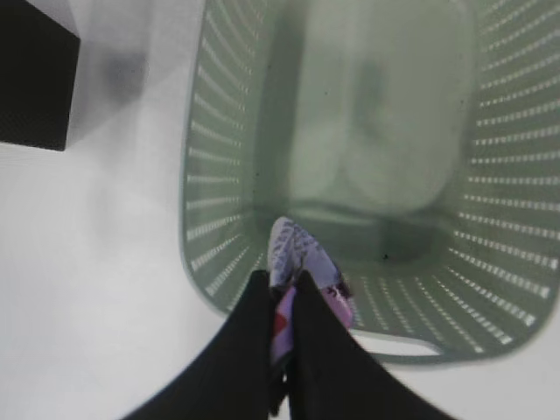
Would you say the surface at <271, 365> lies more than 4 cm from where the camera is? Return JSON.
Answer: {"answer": true}
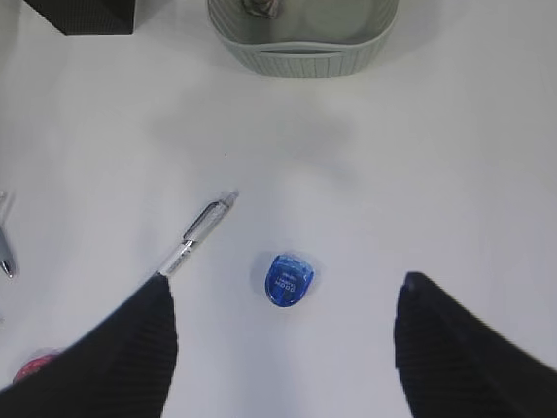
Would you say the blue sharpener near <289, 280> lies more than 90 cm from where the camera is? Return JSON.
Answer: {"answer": false}
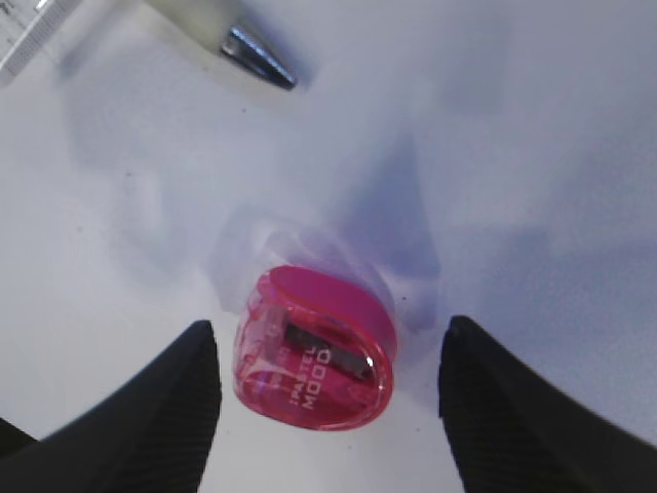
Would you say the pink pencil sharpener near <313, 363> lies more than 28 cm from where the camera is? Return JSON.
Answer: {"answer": false}
